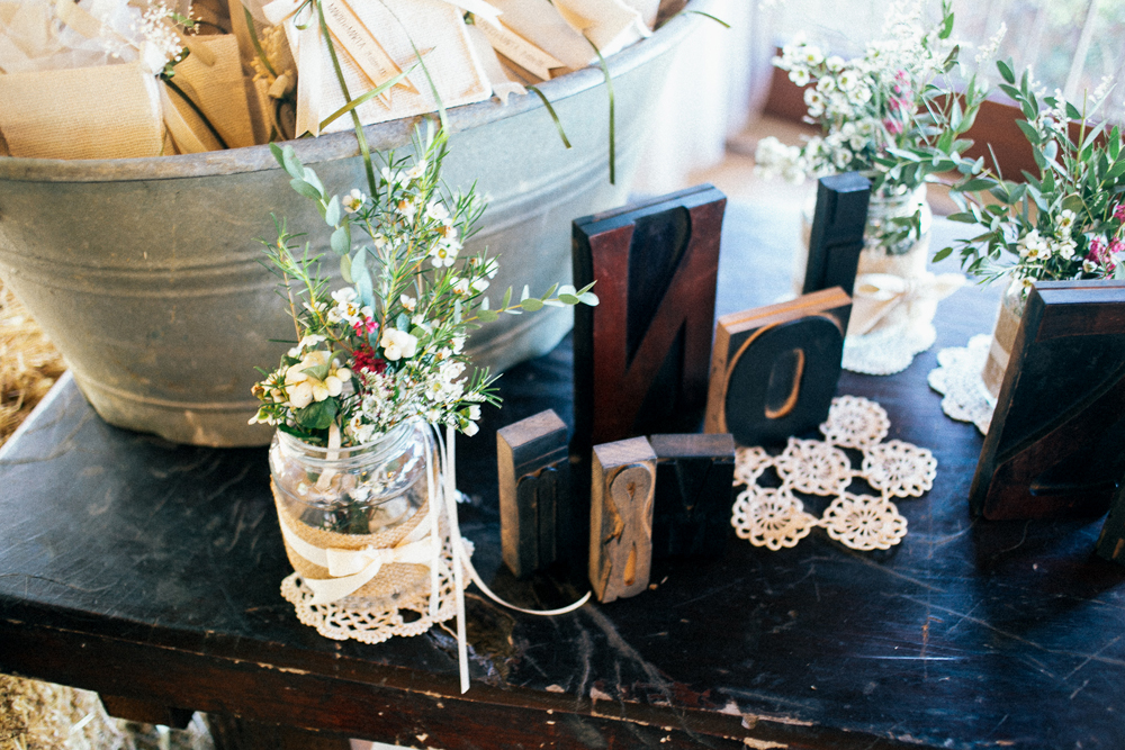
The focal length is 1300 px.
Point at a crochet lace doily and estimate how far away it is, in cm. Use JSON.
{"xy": [834, 481], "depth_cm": 82.8}
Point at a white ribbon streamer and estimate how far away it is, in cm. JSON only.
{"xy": [465, 556], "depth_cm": 77.2}
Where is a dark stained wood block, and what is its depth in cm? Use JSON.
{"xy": [645, 315], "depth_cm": 82.5}
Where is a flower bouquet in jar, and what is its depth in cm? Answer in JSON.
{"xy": [379, 398], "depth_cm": 66.4}
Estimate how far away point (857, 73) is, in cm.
85.6
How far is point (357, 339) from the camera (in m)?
0.68
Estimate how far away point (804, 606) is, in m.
0.75
